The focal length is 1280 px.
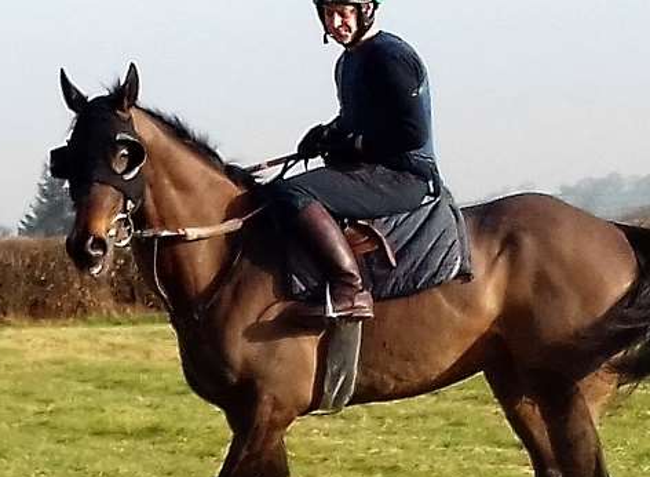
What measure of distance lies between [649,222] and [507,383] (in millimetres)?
26861

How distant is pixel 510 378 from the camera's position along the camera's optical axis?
6494 mm

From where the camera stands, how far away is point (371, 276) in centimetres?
590

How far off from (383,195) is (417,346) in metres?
0.73

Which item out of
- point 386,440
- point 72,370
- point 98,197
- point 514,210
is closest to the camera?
point 98,197

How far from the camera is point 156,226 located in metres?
5.75

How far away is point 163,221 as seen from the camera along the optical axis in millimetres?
5760

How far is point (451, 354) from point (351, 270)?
0.73 m

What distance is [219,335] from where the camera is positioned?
5664mm

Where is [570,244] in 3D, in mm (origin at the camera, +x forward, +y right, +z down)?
(6255, 1204, 31)

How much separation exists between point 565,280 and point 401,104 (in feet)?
3.91

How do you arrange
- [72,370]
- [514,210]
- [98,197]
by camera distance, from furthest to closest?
[72,370] → [514,210] → [98,197]

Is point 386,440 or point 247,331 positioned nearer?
point 247,331

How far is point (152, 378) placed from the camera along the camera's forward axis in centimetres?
1734

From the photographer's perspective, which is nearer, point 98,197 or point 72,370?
point 98,197

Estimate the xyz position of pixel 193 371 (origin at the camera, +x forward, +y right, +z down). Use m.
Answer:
(5.82, -0.59, 0.60)

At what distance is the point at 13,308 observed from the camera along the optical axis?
87.0ft

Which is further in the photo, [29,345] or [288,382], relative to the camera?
[29,345]

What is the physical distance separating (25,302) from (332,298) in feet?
71.5

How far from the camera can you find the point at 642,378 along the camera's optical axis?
21.3ft

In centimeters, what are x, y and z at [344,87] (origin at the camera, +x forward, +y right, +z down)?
(603, 9, -71)

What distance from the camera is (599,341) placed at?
6.21m

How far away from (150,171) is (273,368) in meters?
1.03
